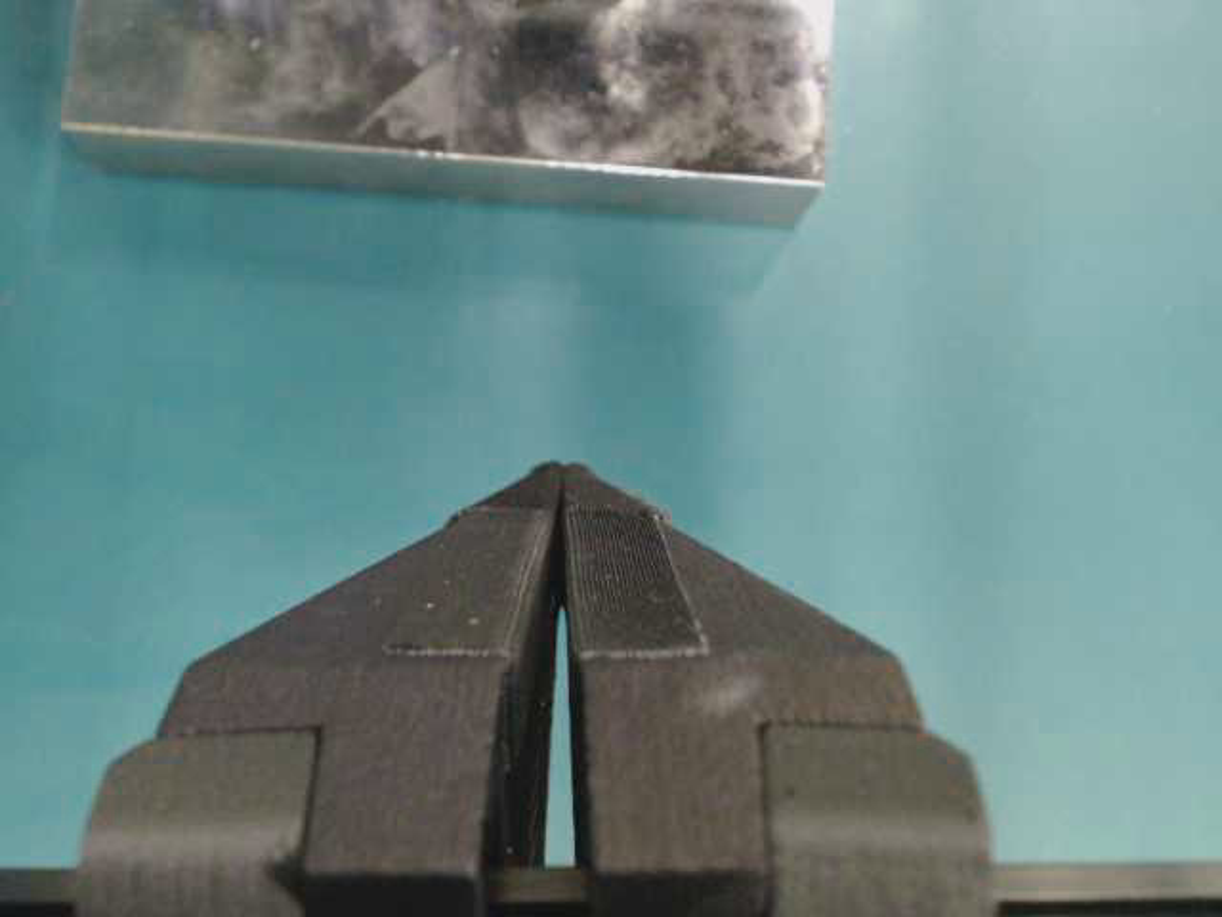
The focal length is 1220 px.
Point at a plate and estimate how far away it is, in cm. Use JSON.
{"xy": [440, 94], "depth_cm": 23.0}
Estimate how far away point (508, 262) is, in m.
0.248
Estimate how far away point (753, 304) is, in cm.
24.8
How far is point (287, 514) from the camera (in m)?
0.239
